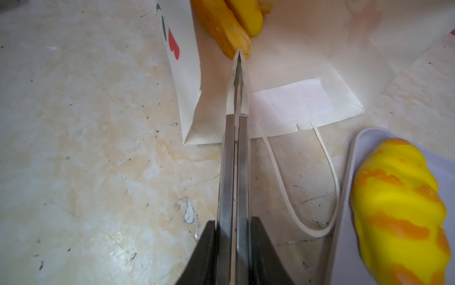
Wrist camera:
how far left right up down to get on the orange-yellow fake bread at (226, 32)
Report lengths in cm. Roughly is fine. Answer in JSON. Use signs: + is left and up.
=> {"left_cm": 0, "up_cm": 11}
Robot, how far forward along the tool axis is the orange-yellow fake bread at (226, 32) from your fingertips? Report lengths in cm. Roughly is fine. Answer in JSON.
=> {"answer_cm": 15}
